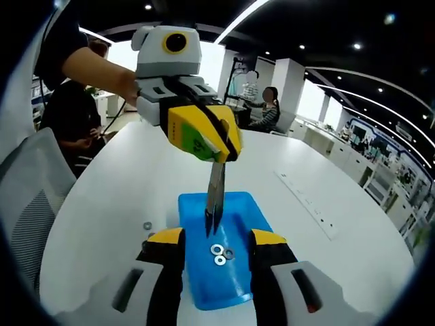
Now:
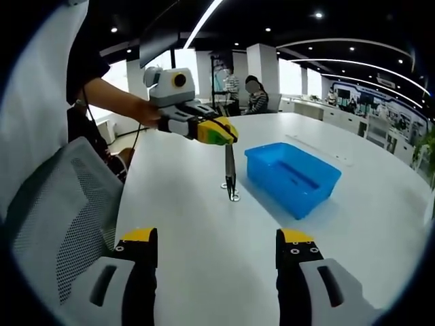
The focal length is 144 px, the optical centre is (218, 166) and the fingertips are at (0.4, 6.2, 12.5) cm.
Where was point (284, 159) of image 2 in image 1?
[242, 213]
